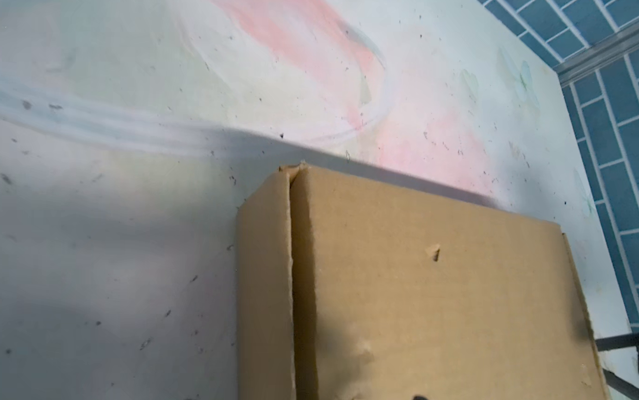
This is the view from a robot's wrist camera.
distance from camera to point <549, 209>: 451 millimeters
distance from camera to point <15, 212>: 106 millimeters
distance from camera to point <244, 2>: 208 millimeters
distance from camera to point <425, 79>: 331 millimeters
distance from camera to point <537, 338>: 206 millimeters
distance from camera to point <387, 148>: 257 millimeters
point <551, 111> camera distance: 589 millimeters
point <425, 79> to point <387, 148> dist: 116 millimeters
